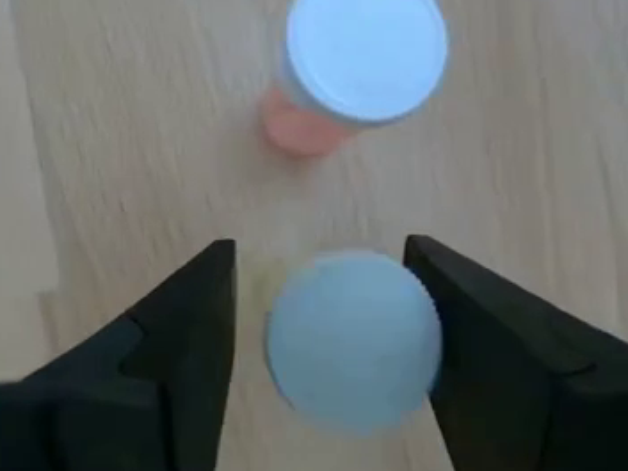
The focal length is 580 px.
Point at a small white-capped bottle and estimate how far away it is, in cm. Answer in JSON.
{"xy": [362, 66], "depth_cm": 9.2}
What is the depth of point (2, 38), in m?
0.29
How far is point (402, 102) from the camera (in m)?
0.09
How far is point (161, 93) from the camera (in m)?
0.15
